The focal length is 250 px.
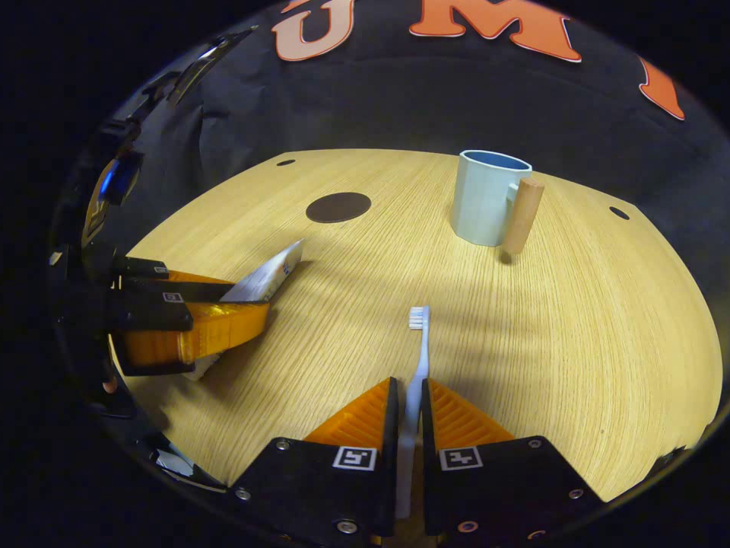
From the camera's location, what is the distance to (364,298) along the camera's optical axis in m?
0.212

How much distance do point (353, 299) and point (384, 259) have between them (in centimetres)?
6.2

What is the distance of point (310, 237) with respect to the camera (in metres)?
0.294

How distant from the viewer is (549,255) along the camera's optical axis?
224 millimetres

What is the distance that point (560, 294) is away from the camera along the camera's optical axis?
0.182 meters

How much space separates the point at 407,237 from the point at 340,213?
11.0 centimetres

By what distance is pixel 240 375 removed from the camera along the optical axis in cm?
16.7

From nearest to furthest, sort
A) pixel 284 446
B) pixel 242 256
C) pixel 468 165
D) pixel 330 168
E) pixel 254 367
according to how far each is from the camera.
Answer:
pixel 284 446 → pixel 254 367 → pixel 468 165 → pixel 242 256 → pixel 330 168

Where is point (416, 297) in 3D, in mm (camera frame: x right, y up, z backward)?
(44, -23, -205)

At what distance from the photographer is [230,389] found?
15.7 cm

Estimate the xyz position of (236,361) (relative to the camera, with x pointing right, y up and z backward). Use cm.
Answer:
(-11.4, -8.2, -17.7)

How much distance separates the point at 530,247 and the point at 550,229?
0.244 ft

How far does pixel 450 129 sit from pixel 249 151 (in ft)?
1.789

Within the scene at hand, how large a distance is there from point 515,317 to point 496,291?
0.113ft

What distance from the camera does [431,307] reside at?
0.642 ft

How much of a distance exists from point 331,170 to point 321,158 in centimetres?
13.2

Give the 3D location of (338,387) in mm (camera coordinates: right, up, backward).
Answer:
(-22, -90, -154)

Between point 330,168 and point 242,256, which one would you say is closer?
point 242,256

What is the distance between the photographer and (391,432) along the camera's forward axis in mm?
86

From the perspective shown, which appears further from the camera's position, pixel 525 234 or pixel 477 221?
pixel 477 221

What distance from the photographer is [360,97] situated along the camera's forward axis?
451mm

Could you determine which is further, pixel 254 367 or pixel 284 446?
pixel 254 367

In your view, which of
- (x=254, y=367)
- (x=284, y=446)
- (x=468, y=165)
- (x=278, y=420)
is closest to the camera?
(x=284, y=446)
